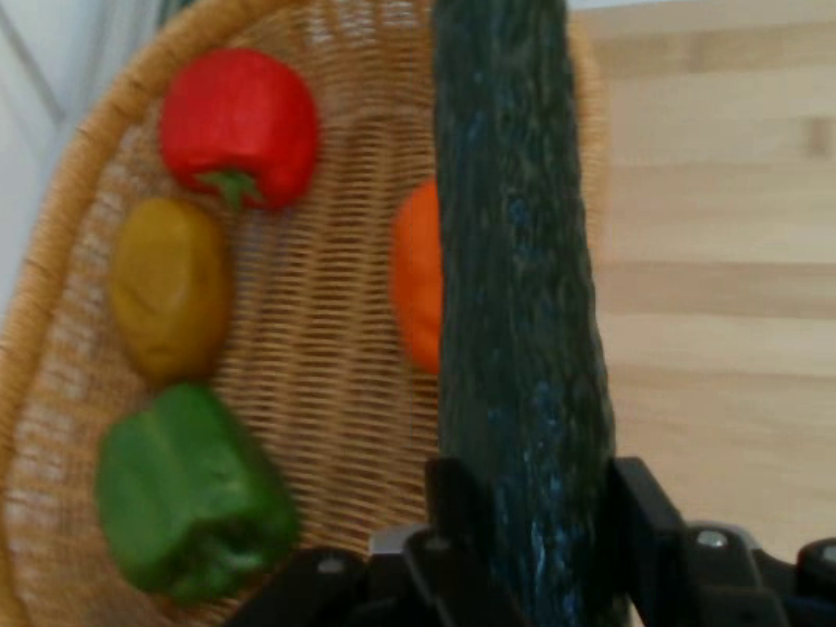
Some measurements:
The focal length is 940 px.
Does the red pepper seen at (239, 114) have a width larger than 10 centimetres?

no

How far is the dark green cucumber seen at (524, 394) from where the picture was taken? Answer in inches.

Depth: 6.6 inches.

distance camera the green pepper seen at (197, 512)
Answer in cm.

Depth: 35.9 centimetres.

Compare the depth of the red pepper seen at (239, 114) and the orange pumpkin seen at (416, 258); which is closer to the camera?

The orange pumpkin is closer.

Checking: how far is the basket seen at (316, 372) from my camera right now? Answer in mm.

438 millimetres from the camera.

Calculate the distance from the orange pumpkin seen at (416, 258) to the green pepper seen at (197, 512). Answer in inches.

Estimated: 5.0 inches.

